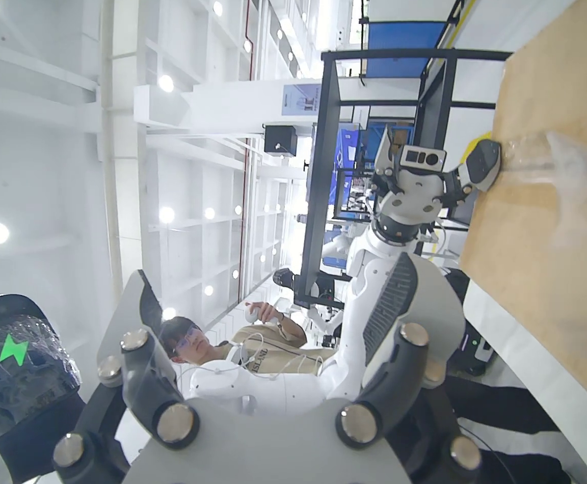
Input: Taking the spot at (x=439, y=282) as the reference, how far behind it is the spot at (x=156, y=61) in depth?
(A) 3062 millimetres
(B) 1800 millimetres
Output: A
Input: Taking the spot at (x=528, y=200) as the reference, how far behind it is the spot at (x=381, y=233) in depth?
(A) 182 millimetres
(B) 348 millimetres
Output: A
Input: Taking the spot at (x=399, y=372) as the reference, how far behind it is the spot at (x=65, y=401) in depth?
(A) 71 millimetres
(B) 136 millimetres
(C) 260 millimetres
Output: C
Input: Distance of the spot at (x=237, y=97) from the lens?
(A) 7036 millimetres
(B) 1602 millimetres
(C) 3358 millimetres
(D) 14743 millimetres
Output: C
